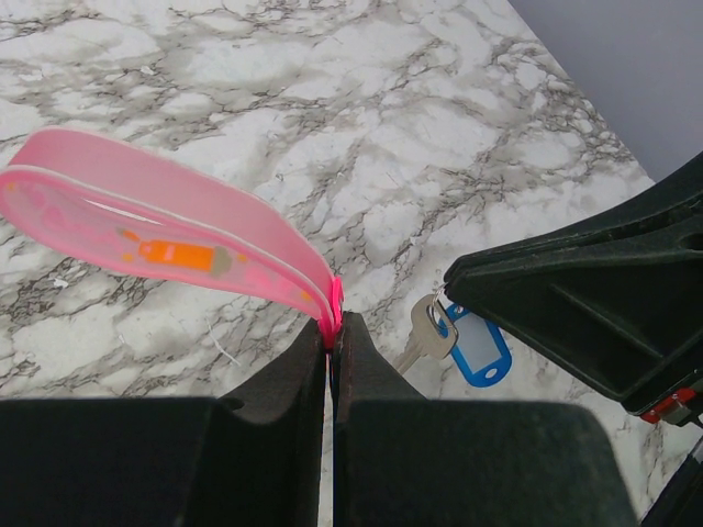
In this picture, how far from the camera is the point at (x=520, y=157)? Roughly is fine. 492 millimetres
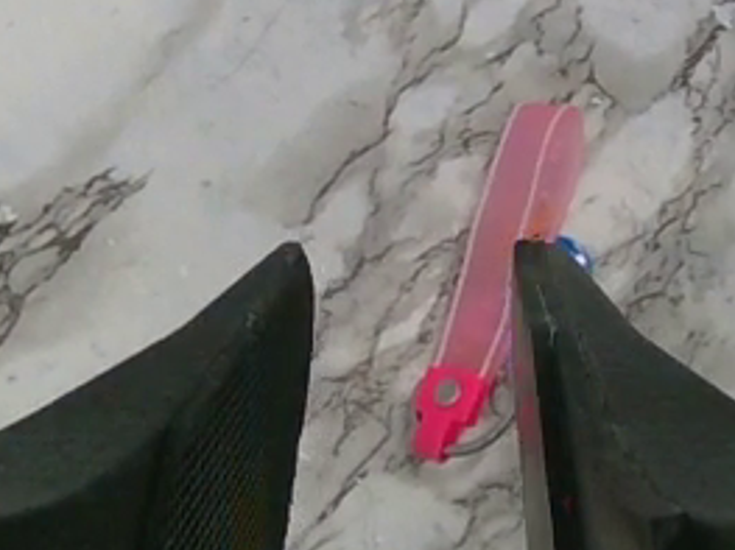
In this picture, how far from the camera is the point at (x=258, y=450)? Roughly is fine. 108 millimetres
